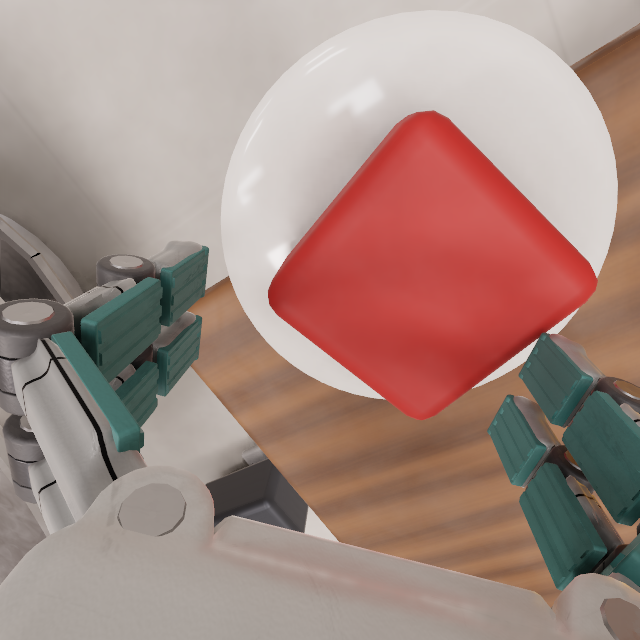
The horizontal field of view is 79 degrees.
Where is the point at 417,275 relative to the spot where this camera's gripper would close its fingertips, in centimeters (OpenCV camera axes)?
(1.9, -2.5, -1.4)

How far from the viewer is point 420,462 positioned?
0.33 m

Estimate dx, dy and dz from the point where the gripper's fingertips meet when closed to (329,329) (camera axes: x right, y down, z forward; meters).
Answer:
(-0.011, -0.006, -0.001)

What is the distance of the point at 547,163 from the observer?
0.521 ft

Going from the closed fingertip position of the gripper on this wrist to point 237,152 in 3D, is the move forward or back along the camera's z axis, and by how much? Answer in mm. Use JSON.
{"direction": "forward", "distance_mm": 25}

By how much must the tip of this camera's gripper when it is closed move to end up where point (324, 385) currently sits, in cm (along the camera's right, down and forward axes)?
(-1.1, 4.2, 15.9)

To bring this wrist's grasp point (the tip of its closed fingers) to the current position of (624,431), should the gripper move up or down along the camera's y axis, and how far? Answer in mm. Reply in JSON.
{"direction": "down", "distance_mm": 18}

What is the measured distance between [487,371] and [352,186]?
8.5 centimetres

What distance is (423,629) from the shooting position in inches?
1.64

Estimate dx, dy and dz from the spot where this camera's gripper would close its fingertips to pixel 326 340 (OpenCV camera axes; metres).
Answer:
(-0.012, -0.001, 0.001)

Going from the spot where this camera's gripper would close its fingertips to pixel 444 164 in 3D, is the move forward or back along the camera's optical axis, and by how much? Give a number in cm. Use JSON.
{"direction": "back", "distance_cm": 3.0}

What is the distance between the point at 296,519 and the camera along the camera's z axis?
50.08 inches

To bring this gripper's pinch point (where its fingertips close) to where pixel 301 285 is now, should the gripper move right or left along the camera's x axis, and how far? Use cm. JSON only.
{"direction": "left", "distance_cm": 2.1}

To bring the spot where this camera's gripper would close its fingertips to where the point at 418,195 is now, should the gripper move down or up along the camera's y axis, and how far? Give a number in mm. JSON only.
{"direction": "up", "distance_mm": 49}

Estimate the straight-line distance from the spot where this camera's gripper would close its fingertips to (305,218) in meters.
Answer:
0.07

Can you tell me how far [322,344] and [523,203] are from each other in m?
0.08

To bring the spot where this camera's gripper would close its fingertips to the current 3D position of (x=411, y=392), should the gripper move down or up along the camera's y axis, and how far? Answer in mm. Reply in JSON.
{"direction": "down", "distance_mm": 20}

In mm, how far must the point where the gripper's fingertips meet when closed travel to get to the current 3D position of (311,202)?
71

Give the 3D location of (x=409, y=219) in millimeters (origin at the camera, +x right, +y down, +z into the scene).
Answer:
(29, -33, 126)

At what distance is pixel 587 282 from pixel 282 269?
4.13 inches
